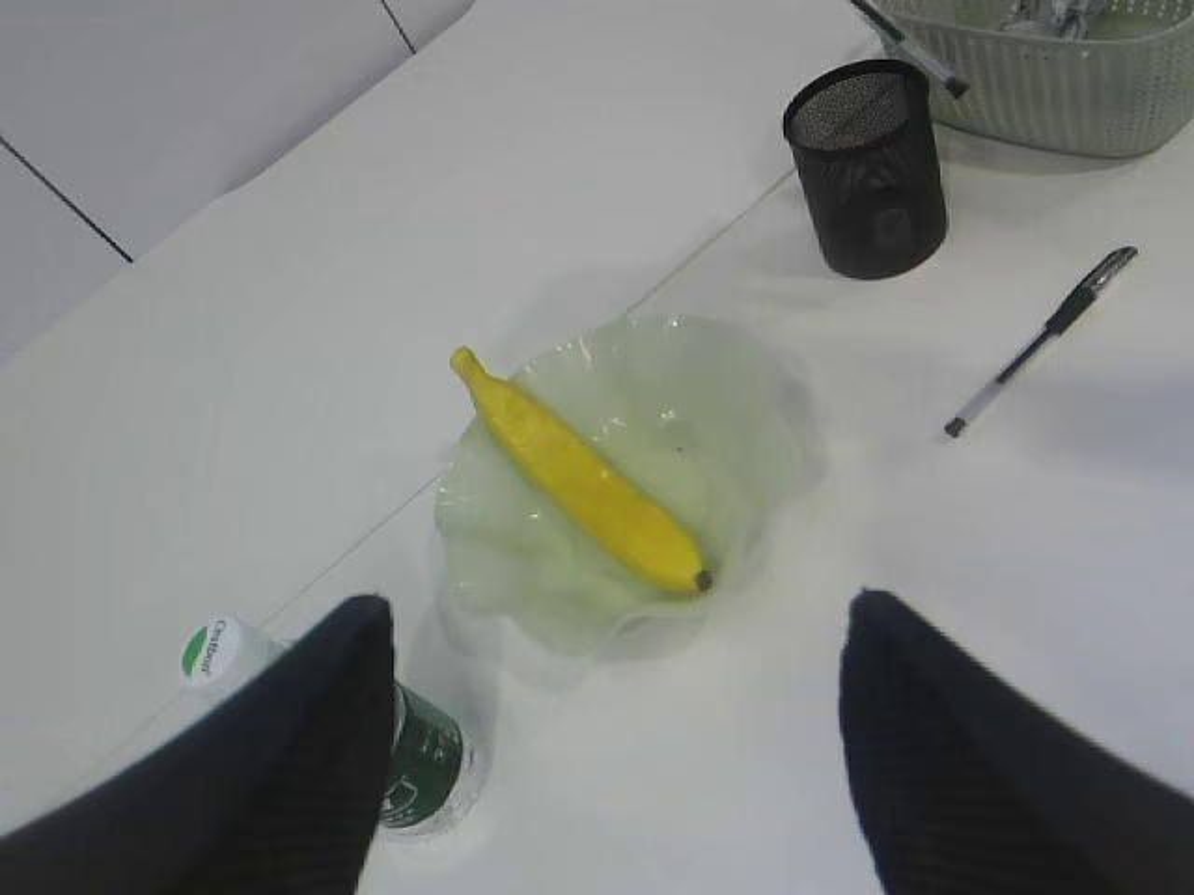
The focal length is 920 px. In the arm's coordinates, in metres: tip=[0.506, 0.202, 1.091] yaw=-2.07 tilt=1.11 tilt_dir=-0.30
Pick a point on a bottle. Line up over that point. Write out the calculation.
Bottle: at (426, 756)
Going straight down, the gripper lands: below the picture
Offset right in the picture ~ -0.202 m
Offset up in the picture ~ 0.107 m
Picture right, in the arm's axes = (cos(yaw), sin(yaw)) = (cos(-2.07), sin(-2.07)) = (-0.479, -0.878)
Picture up, in the arm's axes = (-sin(yaw), cos(yaw)) = (0.878, -0.479)
Move = offset right * picture right + offset up * picture up = -0.202 * (-0.479, -0.878) + 0.107 * (0.878, -0.479) = (0.191, 0.126) m
Target = tip + move = (0.506, 0.202) + (0.191, 0.126) = (0.697, 0.328) m
Distance to move = sqrt(0.191**2 + 0.126**2) = 0.229 m
Lined up already (within 0.02 m)? 0.229 >= 0.02, so no
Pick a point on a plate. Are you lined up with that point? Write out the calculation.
Plate: at (747, 420)
Going straight down, the gripper lands: below the picture
Offset right in the picture ~ -0.035 m
Offset up in the picture ~ 0.290 m
Picture right, in the arm's axes = (cos(yaw), sin(yaw)) = (cos(-2.07), sin(-2.07)) = (-0.479, -0.878)
Picture up, in the arm's axes = (-sin(yaw), cos(yaw)) = (0.878, -0.479)
Move = offset right * picture right + offset up * picture up = -0.035 * (-0.479, -0.878) + 0.290 * (0.878, -0.479) = (0.271, -0.108) m
Target = tip + move = (0.506, 0.202) + (0.271, -0.108) = (0.777, 0.094) m
Distance to move = sqrt(0.271**2 + (-0.108)**2) = 0.292 m
Lined up (within 0.02 m)? 0.292 >= 0.02, so no
